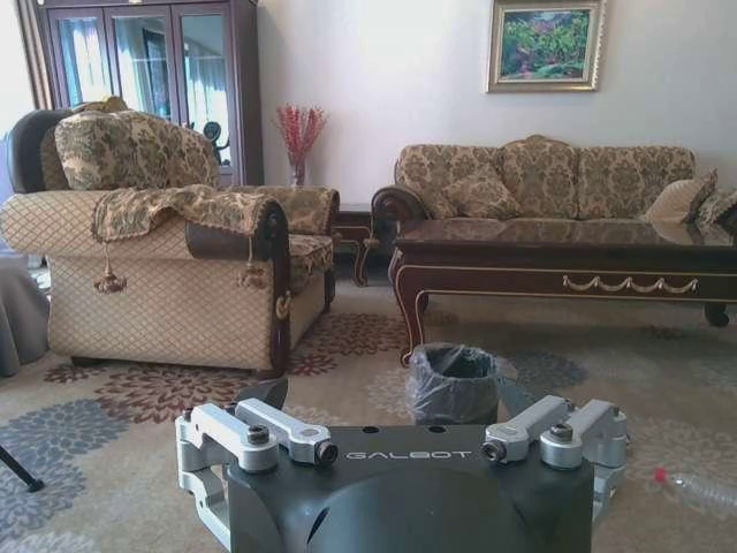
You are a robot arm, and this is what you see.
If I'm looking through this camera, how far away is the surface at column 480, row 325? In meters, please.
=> 2.30
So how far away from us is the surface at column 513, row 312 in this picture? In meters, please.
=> 2.51
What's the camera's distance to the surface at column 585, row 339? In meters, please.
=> 2.10
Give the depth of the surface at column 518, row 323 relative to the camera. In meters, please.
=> 2.35
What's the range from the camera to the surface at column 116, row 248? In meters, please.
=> 1.47
